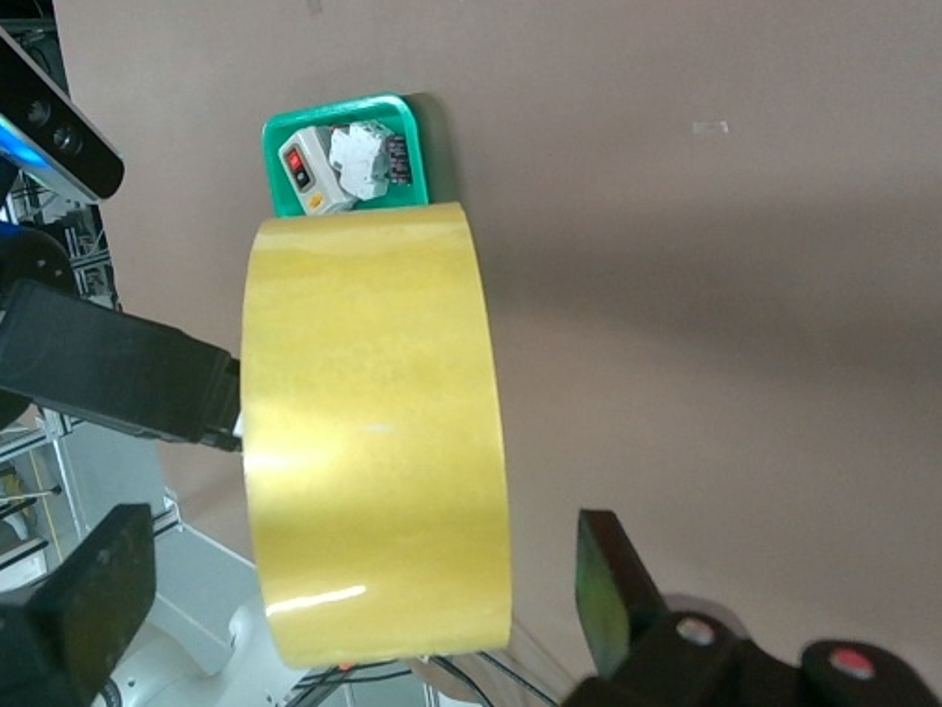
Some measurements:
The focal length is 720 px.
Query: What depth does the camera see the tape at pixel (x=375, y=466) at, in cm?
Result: 13.3 centimeters
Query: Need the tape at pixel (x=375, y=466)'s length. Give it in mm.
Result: 95 millimeters
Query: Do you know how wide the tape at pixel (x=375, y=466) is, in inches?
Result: 1.9 inches
